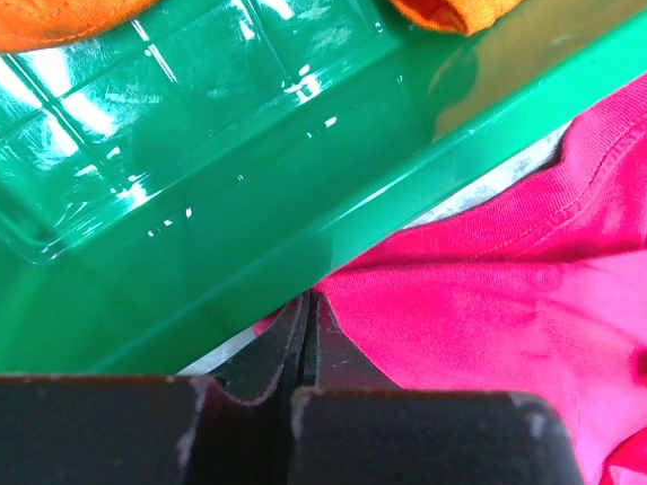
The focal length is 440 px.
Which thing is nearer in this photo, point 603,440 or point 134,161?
point 134,161

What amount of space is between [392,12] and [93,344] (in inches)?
4.37

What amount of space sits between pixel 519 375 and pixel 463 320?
45 millimetres

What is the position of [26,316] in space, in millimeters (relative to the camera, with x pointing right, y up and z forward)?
(-72, -18, 107)

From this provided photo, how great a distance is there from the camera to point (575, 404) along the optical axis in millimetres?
211

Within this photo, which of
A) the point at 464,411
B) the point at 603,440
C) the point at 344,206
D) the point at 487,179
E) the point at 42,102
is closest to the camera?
the point at 464,411

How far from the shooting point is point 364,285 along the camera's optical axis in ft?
0.48

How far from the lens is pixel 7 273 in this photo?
0.371 feet

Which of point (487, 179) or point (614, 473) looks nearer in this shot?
point (487, 179)

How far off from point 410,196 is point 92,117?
84 millimetres

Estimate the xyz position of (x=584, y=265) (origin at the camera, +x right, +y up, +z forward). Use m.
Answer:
(0.103, -0.009, 0.171)

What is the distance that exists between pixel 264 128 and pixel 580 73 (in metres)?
0.08

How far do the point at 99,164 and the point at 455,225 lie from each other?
11.2 centimetres

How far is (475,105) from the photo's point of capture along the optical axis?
0.268 ft

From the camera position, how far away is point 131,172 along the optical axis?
12.0cm

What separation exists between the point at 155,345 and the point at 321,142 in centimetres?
6.3

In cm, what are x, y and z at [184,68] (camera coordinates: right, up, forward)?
(-3.5, 4.4, 11.3)

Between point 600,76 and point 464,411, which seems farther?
point 600,76

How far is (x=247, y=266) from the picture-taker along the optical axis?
3.07 inches

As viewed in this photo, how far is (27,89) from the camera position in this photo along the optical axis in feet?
0.35

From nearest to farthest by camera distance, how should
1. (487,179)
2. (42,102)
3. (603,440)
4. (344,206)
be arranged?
(344,206)
(42,102)
(487,179)
(603,440)

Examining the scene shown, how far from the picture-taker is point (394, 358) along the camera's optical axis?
16.6cm

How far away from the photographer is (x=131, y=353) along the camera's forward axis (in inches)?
3.10
